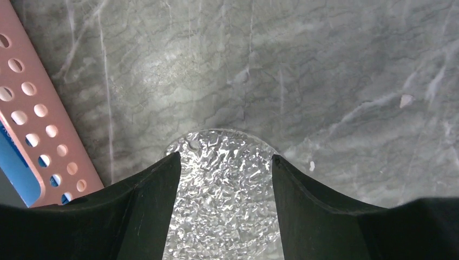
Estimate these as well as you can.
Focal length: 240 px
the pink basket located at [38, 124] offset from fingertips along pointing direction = 0.6 in
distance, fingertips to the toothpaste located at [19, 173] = 5.7 in
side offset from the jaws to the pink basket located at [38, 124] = 4.7 in to the left
